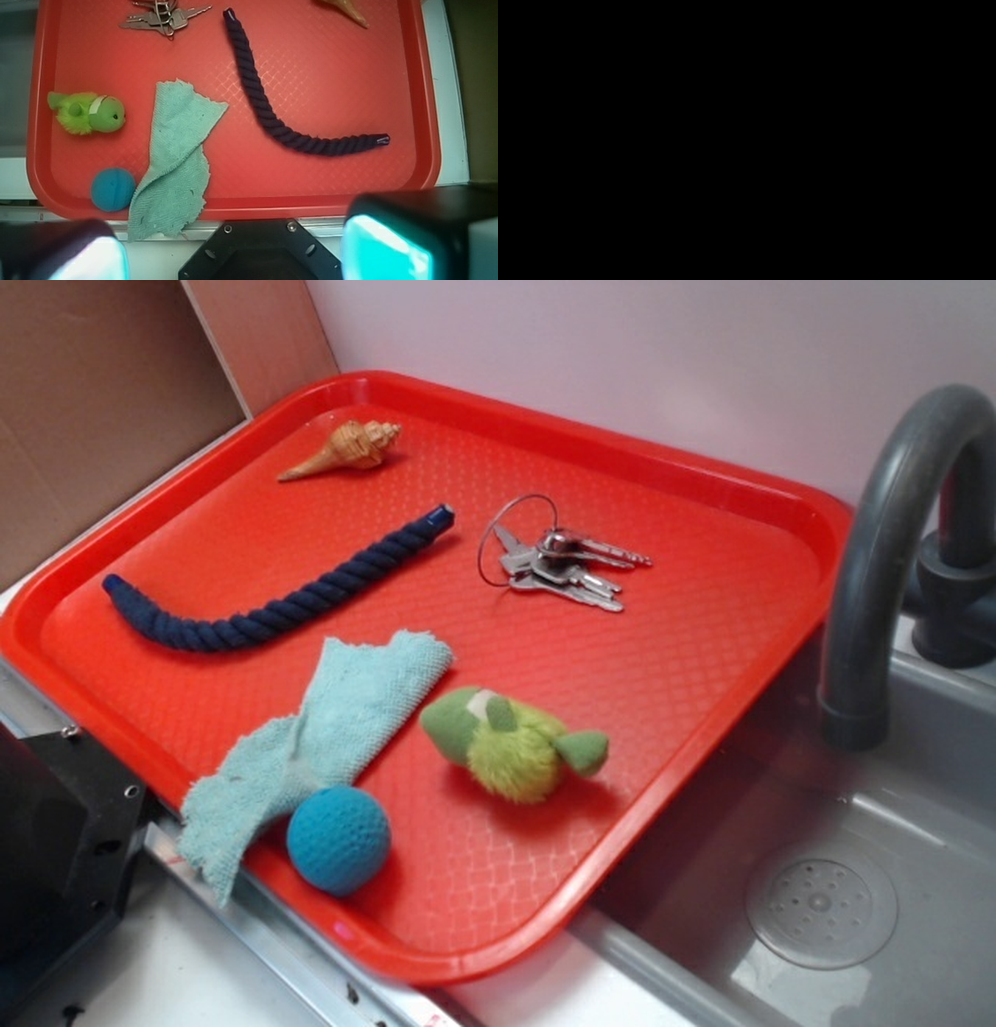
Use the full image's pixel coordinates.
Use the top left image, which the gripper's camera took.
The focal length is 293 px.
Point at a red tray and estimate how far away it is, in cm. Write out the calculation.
Pixel: (340, 169)
Endpoints: (33, 77), (430, 74)
Span in the image = √((430 − 33)² + (77 − 74)²) = 397 px
Real span ≈ 40.1 cm
Distance from the camera = focal length × real span ÷ span in the image = 293 × 40.1 ÷ 397 = 29.6 cm
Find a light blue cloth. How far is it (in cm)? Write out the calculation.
Pixel: (178, 160)
Endpoints: (161, 233), (194, 87)
Span in the image = √((194 − 161)² + (233 − 87)²) = 150 px
Real span ≈ 14.0 cm
Distance from the camera = focal length × real span ÷ span in the image = 293 × 14.0 ÷ 150 = 27.3 cm
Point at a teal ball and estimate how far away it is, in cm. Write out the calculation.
Pixel: (112, 189)
Endpoints: (91, 189), (134, 189)
Span in the image = 134 − 91 = 43 px
Real span ≈ 3.8 cm
Distance from the camera = focal length × real span ÷ span in the image = 293 × 3.8 ÷ 43 = 25.9 cm
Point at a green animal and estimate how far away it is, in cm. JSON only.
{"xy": [89, 114], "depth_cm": 25.9}
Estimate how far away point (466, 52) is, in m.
0.28
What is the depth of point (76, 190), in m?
0.28
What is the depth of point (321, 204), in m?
0.27
